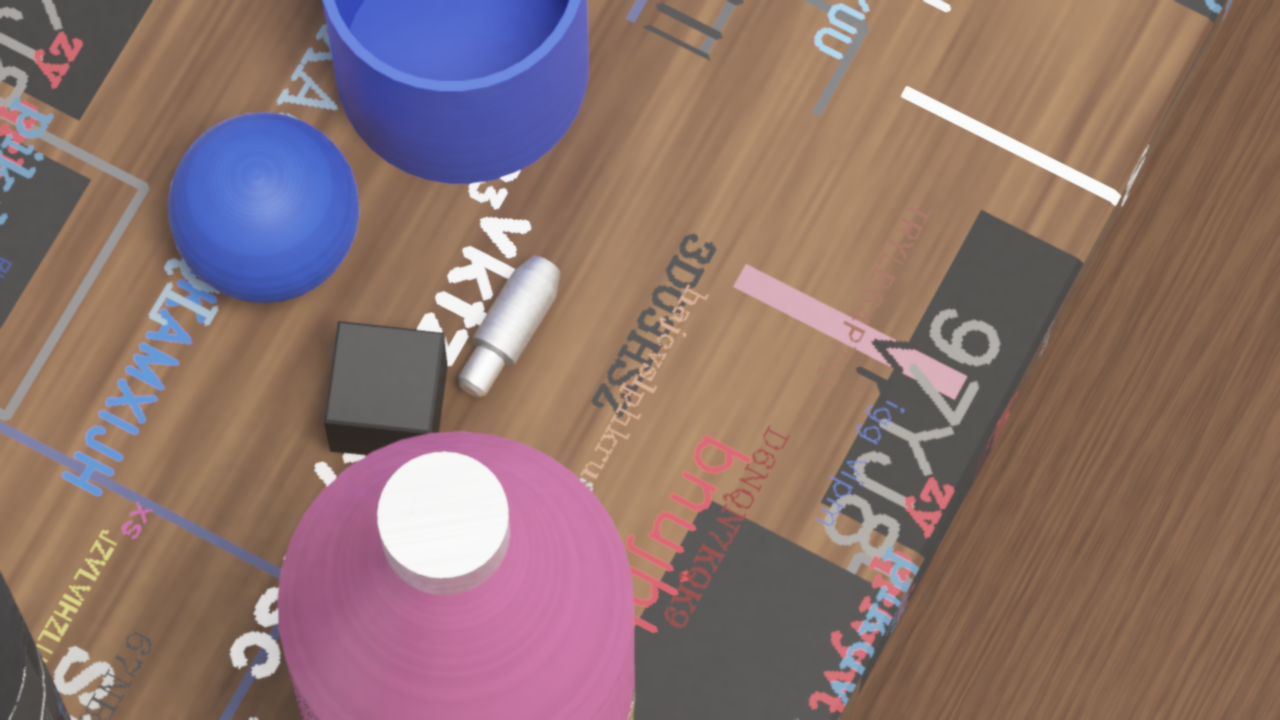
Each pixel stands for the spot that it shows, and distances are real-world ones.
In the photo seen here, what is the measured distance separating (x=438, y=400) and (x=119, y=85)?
0.147 metres

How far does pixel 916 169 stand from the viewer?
4.867 feet

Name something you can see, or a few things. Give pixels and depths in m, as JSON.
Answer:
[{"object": "bottle", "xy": [458, 590], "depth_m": 1.135}, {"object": "cube", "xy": [383, 386], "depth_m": 1.429}]

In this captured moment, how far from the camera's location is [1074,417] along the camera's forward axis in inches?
90.40

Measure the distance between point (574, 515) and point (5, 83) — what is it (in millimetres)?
372

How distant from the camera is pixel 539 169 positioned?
148.4 centimetres

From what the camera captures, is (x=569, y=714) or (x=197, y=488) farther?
(x=197, y=488)

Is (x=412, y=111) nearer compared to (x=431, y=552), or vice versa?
(x=431, y=552)

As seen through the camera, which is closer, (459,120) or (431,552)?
(431,552)

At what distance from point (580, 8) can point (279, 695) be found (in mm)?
220

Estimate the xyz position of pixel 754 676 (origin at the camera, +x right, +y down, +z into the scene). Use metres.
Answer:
(0.034, 0.093, 1.435)

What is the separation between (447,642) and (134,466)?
32.0 centimetres

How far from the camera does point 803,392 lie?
1.462 m

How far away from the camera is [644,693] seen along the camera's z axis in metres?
1.434

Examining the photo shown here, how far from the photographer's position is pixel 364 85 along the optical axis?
4.695ft

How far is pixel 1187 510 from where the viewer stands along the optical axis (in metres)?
2.282

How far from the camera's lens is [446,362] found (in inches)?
57.36

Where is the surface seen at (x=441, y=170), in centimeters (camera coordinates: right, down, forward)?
(-6.0, -5.7, 147.2)
